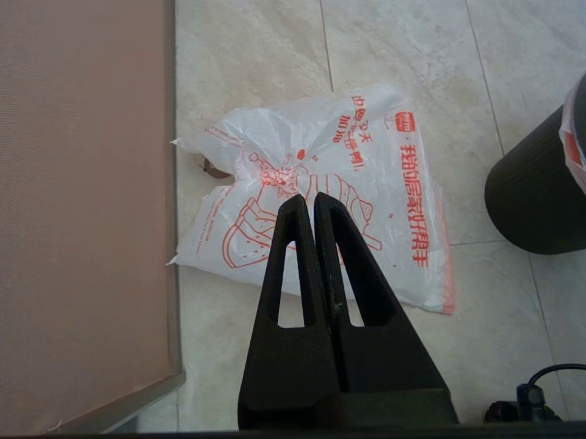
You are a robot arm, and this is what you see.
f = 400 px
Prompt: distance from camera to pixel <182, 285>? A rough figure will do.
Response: 672 millimeters.

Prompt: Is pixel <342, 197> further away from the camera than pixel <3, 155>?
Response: Yes.

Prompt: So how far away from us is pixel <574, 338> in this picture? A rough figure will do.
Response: 677 millimeters.

